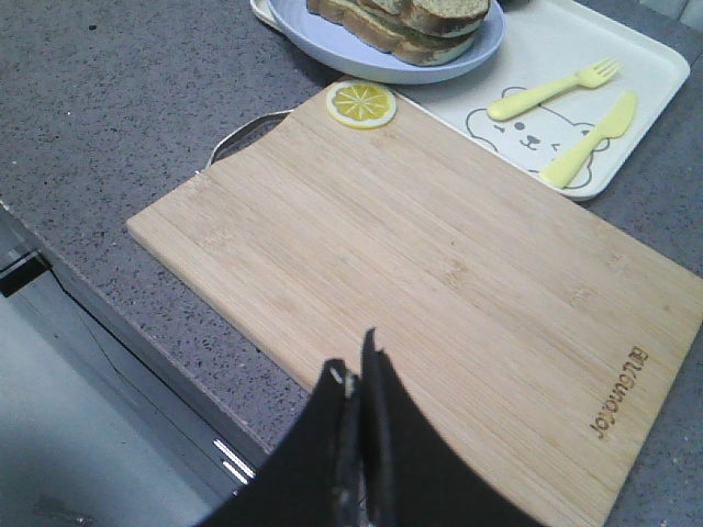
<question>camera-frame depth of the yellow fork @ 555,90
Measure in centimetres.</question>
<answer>49.2 cm</answer>
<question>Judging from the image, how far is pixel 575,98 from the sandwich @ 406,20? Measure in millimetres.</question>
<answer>175 mm</answer>
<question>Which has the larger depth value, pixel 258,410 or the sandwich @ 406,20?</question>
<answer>the sandwich @ 406,20</answer>
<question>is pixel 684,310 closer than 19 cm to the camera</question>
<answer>no</answer>
